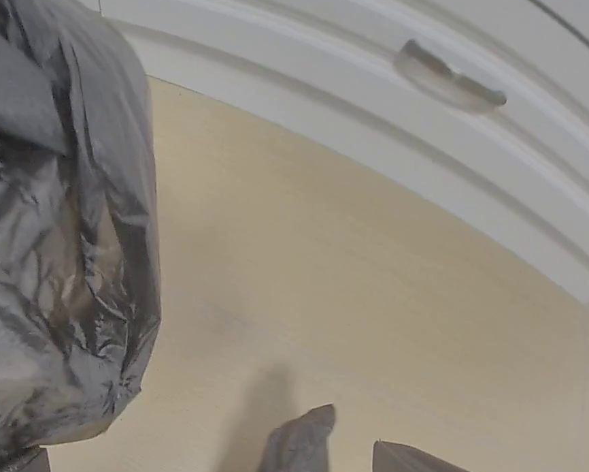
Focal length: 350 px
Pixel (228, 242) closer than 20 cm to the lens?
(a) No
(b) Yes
(a)
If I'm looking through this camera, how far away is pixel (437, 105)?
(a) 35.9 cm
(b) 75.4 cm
(a)
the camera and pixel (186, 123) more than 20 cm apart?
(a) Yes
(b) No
(a)
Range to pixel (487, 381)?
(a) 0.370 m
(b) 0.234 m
(a)
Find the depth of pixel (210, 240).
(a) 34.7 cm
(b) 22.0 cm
(a)
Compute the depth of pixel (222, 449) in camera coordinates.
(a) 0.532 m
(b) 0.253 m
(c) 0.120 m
(b)
